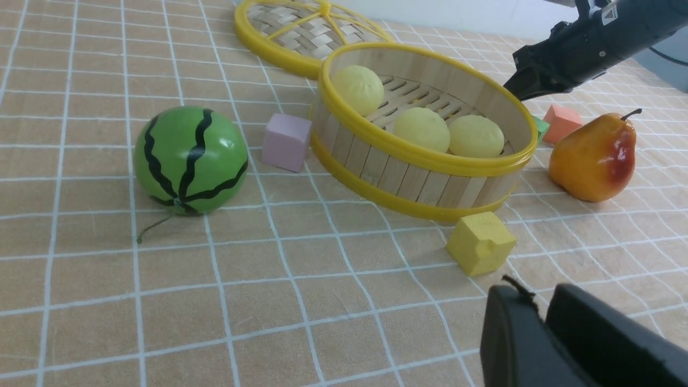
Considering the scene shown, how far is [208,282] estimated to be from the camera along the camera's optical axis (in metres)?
0.32

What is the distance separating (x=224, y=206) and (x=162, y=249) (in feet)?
0.21

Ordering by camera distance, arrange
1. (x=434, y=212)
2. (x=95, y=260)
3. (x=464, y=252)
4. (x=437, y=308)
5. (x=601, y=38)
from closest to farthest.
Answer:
(x=95, y=260), (x=437, y=308), (x=464, y=252), (x=434, y=212), (x=601, y=38)

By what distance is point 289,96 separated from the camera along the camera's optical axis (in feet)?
1.74

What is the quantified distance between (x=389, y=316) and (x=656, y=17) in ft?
1.13

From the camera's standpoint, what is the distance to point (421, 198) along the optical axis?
41.2 cm

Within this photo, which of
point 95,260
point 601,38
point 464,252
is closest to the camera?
point 95,260

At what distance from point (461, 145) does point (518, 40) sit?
0.54m

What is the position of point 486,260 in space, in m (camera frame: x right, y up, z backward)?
(0.108, -0.047, -0.373)

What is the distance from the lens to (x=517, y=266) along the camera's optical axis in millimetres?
415

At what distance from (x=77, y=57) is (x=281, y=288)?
13.10 inches

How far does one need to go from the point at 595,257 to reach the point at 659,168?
10.16 inches

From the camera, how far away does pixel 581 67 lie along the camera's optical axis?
0.48 meters

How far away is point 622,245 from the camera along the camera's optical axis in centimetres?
47.0

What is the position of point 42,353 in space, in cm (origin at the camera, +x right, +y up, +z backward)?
(-15.8, -8.0, -25.4)

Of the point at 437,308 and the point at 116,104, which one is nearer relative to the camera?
the point at 437,308

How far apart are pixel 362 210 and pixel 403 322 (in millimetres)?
112

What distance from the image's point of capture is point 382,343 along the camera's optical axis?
1.031 feet

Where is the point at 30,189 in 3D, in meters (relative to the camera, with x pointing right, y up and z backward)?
(-0.217, 0.007, -0.335)

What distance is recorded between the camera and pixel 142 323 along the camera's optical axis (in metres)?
0.28

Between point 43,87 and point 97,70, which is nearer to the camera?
point 43,87

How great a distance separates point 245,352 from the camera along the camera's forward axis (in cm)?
28.4

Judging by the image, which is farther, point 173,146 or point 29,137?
point 29,137
